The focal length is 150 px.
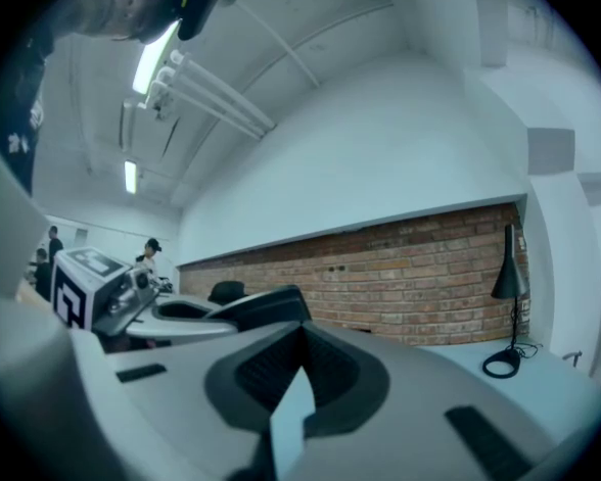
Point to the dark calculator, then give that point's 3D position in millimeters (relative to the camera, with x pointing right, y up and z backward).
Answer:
[267, 304], at (-33, -63, -141)

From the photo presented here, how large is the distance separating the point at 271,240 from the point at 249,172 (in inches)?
36.89

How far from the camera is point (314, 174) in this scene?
999 millimetres

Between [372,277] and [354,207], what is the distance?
0.394 m

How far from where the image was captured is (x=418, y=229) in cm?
67.6

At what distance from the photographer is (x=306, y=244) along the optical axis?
1.096 meters

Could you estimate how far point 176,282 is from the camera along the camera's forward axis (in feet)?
10.621

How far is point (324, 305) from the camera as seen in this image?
917 millimetres

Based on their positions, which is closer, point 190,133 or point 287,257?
point 287,257

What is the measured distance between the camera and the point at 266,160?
1.412 meters

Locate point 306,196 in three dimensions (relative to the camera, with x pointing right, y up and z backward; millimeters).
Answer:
(37, 294, -1003)

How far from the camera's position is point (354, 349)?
6.0 cm

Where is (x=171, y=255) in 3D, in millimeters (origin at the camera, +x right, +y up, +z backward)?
(-3340, -365, -3287)

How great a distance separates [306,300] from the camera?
3.298 feet

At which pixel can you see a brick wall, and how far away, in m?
(415, 282), 0.639 m

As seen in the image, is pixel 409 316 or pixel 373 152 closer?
pixel 409 316

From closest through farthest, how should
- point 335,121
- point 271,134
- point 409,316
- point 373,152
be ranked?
point 409,316, point 373,152, point 335,121, point 271,134

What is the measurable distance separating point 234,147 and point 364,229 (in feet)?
7.664

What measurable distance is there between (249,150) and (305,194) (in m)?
1.257
